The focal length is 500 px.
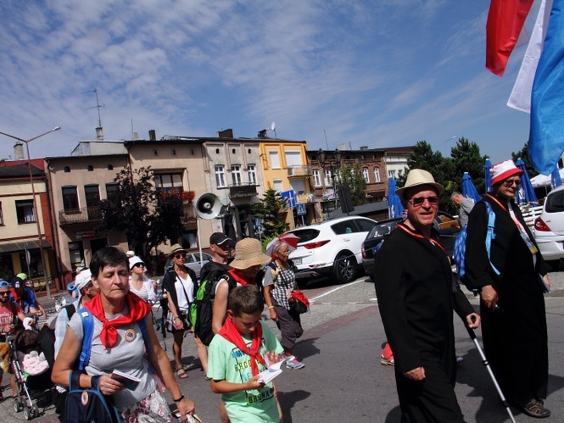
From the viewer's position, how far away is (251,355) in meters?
3.37

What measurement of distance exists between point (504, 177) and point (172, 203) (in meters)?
34.3

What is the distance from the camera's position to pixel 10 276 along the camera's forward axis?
33766 millimetres

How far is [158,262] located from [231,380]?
117 feet

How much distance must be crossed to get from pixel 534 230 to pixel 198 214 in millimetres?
8233

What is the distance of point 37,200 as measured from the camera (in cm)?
3603

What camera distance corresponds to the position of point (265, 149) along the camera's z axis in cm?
4795

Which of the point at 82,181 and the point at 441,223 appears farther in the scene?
the point at 82,181

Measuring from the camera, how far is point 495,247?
3943mm

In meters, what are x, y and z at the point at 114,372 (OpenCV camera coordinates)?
(-0.92, 0.89, 2.79)

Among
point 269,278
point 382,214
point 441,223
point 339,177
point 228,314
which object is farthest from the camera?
point 339,177

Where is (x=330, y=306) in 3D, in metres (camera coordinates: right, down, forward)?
(1.08, 2.11, 11.16)

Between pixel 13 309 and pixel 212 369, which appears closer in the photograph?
pixel 212 369

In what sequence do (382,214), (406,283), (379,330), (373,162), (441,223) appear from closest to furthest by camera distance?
1. (406,283)
2. (379,330)
3. (441,223)
4. (382,214)
5. (373,162)

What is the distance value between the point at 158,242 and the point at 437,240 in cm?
3502

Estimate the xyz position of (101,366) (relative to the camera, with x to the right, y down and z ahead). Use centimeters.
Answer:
(-104, 89, 292)

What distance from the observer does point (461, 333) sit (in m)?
6.87

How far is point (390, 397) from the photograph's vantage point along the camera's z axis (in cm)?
491

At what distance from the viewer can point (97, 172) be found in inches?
1508

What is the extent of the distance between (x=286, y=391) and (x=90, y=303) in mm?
3370

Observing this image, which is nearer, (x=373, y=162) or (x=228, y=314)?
(x=228, y=314)

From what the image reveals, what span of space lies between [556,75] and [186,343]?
8.49 m

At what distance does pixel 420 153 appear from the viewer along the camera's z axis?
1812 inches
